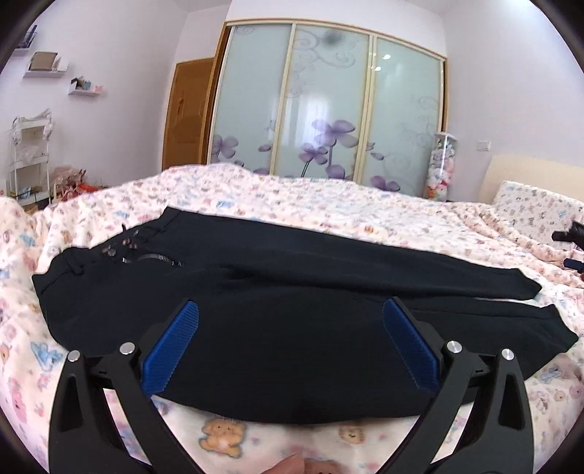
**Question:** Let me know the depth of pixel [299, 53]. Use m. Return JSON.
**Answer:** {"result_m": 1.74}

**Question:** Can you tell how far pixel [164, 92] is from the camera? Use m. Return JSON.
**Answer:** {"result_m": 2.38}

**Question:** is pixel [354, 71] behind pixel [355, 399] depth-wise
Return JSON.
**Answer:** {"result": true}

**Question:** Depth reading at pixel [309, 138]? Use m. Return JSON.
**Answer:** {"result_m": 2.06}

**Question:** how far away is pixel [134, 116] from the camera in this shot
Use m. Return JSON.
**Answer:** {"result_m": 2.00}

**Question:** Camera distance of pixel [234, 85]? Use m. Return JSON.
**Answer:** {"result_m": 1.93}

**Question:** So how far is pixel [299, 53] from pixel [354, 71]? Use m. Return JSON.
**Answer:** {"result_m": 0.60}

